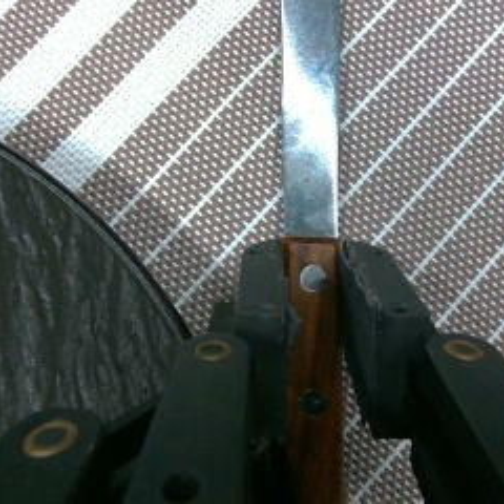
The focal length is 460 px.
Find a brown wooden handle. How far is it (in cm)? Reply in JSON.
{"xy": [313, 358], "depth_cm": 8.9}
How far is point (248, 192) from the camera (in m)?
0.113
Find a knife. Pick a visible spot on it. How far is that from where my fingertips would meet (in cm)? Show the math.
Where the fingertips would meet: at (308, 278), depth ≈ 11.2 cm
Knife: at (320, 26), depth ≈ 9.4 cm
Ahead = object depth − fingertip depth = 9.4 − 11.2 = -1.8 cm
Right of the fingertips ≈ 0.1 cm
Down from the fingertips ≈ -5.3 cm
Distance = √(ahead² + right² + down²) = √((-1.8)² + 0.1² + (-5.3)²) = 5.6 cm
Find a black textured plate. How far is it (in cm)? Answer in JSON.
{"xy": [3, 318], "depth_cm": 9.6}
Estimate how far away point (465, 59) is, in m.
0.117
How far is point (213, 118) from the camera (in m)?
0.114
